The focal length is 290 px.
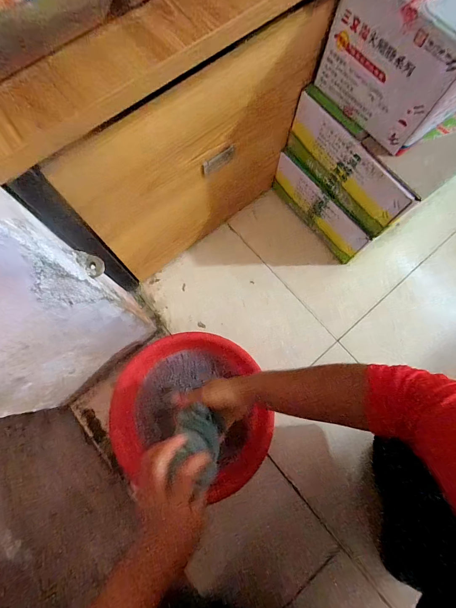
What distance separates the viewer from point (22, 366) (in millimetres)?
398

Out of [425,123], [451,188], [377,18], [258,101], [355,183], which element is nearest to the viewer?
[377,18]

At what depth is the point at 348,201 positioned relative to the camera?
0.597 m

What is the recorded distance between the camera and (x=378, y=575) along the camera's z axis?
57.4 cm

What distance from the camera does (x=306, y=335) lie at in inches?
26.96

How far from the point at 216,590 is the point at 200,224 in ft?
2.492

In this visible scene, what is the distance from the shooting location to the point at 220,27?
345mm

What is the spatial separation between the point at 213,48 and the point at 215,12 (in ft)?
0.136

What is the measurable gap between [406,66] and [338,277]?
16.61 inches

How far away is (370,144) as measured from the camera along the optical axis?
51.4 centimetres

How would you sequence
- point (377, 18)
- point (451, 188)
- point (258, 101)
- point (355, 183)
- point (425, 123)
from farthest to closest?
point (451, 188), point (355, 183), point (258, 101), point (425, 123), point (377, 18)

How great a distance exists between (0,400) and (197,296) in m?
0.429

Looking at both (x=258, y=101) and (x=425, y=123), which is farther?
(x=258, y=101)

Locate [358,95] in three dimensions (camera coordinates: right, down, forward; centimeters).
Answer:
(21.5, -34.5, 47.8)

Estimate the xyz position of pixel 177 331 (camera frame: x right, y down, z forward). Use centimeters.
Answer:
(-12.3, 6.6, 70.4)

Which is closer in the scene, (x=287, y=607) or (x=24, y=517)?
(x=287, y=607)

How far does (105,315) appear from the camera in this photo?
17.80 inches

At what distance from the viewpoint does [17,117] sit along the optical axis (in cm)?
31.1

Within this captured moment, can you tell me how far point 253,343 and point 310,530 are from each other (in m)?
0.406

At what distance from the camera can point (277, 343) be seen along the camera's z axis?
2.285 feet

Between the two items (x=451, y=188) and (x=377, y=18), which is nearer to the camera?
(x=377, y=18)

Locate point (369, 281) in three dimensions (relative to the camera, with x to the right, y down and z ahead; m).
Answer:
(0.360, -0.057, 0.733)

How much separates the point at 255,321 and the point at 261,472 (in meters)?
0.334
